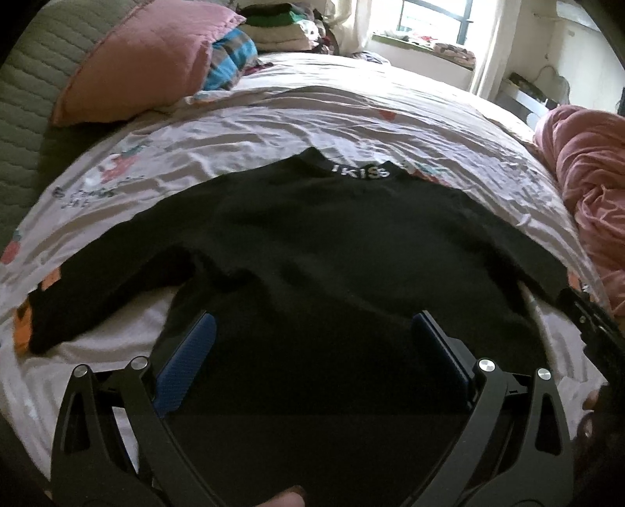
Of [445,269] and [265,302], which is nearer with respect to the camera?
[265,302]

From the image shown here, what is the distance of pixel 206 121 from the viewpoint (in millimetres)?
436

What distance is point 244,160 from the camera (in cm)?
35.3

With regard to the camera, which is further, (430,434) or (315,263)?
(315,263)

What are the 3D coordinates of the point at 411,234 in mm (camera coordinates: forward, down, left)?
(278, -18, -122)

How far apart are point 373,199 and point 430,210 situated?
85 mm

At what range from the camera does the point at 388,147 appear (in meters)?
0.41

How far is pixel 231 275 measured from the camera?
219 millimetres

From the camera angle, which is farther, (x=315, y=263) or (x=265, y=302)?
(x=315, y=263)

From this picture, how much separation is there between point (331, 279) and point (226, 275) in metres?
0.10

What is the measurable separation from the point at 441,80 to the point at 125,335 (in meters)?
3.18

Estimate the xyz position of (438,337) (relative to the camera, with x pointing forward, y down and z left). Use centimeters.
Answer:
(8.3, 3.6, -5.2)

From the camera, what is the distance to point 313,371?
0.17 m

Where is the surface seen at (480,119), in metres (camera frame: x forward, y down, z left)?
(0.734, -0.556, -0.724)

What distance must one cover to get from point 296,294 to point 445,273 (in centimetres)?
17.0

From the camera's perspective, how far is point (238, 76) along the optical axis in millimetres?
574

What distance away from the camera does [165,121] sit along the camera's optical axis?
43.4 cm

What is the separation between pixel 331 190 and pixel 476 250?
0.22 meters

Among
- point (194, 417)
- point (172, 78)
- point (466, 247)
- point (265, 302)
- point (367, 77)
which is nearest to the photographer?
point (194, 417)

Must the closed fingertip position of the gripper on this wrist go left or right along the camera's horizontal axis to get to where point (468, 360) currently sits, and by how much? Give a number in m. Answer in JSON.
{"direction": "right", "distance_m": 0.057}

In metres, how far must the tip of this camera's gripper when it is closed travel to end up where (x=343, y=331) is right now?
0.08

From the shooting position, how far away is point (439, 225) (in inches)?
11.49

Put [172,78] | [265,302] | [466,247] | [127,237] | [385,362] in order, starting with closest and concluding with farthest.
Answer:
[385,362], [265,302], [127,237], [466,247], [172,78]

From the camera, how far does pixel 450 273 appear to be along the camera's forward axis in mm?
246

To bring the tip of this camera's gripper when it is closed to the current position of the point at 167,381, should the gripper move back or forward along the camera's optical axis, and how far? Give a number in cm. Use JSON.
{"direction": "back", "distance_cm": 6.7}

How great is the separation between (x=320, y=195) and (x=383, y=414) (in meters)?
0.26

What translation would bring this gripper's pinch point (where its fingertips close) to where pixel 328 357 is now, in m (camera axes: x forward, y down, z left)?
(0.047, 0.052, -0.014)
